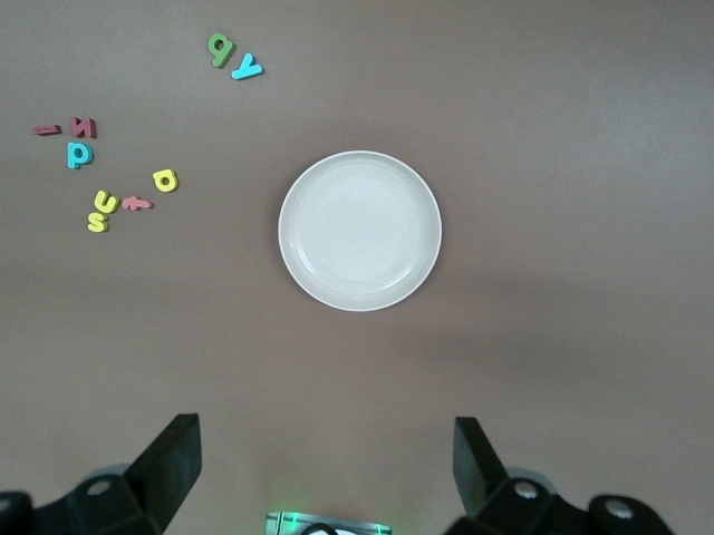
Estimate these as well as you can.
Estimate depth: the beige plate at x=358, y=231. Around 21.4 in.
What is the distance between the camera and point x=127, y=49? Around 19.4 in.
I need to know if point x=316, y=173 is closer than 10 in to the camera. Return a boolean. False
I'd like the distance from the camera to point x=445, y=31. Around 19.3 in.
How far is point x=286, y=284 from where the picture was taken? Around 22.4 in.
